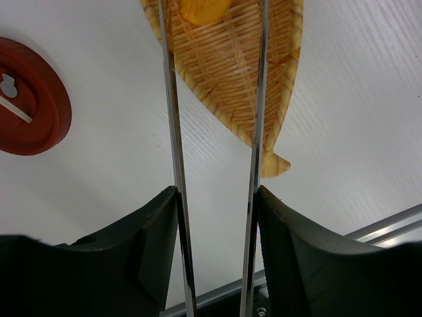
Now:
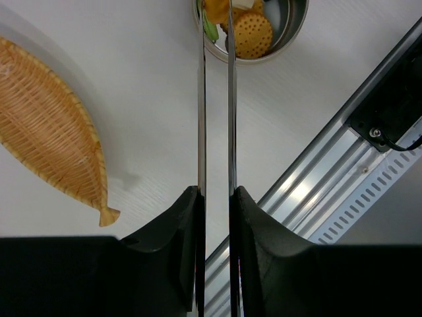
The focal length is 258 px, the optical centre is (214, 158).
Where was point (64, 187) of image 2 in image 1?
[215, 105]
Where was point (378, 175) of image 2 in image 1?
out of view
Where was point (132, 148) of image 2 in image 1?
[318, 72]
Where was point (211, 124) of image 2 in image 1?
out of view
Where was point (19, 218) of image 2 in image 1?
[119, 128]
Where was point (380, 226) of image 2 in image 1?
out of view
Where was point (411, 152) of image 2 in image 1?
out of view
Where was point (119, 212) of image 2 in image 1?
[288, 163]
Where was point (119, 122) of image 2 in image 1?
[319, 25]
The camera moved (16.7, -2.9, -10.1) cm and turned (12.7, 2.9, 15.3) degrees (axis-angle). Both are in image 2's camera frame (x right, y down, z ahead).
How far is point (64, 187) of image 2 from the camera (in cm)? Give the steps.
Same point in image 1: (215, 105)
Lens distortion: small
With the camera's turn undone = (215, 105) rotated by (-12.7, -2.9, -15.3) degrees = (196, 166)
Disparity in x = 196 − 64 = 132 px
Pixels from centre = 196 − 214 = -18 px
Depth = (focal length × move right − pixels from centre × move ahead) ÷ disparity = (258 × 16.7 − (-18) × (-10.1)) ÷ 132 = (4308.6 − 181.8) ÷ 132 = 4126.8 ÷ 132 = 31.3 cm
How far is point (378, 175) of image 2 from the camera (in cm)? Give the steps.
Same point in image 1: out of view, so can't triangulate
Estimated depth ≈ 35.5 cm
